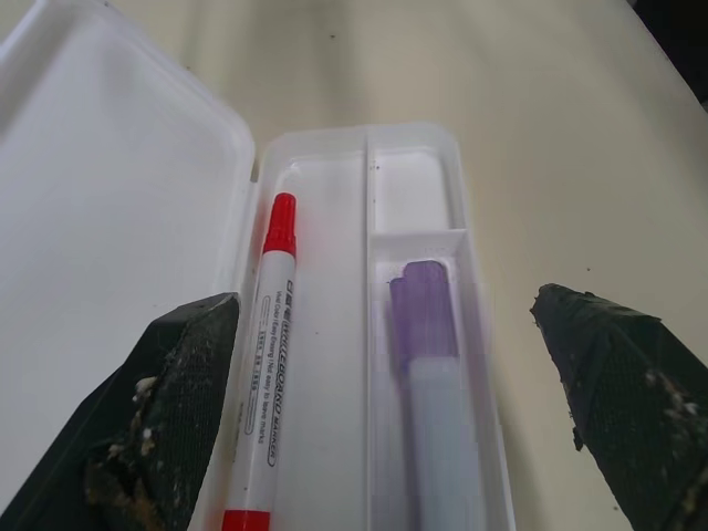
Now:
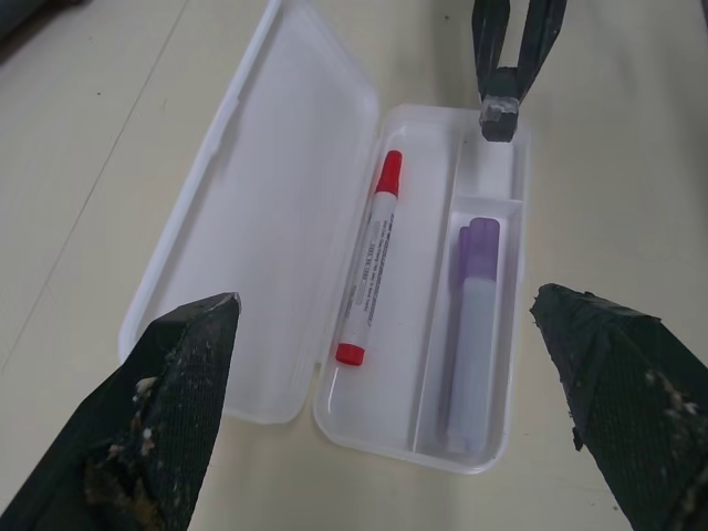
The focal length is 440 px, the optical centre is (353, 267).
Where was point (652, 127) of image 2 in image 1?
[603, 114]
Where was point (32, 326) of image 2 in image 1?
out of view
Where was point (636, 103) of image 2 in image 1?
[575, 90]
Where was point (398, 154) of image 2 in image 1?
[289, 197]
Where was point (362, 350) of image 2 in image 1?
[264, 514]
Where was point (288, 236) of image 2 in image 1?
[101, 349]
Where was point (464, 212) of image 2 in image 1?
[392, 261]
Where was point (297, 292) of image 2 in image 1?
hidden
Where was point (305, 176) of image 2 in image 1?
[132, 247]
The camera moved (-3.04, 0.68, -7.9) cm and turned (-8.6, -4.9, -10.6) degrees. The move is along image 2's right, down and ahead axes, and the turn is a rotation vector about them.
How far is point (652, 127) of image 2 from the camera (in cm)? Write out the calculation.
Same point in image 1: (603, 114)
Lens distortion: small
Corrected for the turn = (603, 114) rotated by (8.6, 4.9, 10.6) degrees = (707, 84)
Shift in x = 707 − 652 = 55 px
Pixels from centre = 707 − 353 = 354 px
Depth = (focal length × move right − pixels from centre × move ahead) ÷ shift = (440 × (-3.04) − 354 × (-7.9)) ÷ 55 = (-1337.6 − (-2796.6)) ÷ 55 = 1459 ÷ 55 = 26.5 cm
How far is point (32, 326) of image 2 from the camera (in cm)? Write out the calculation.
Same point in image 1: out of view, so can't triangulate
Depth by eye ≈ 26.1 cm
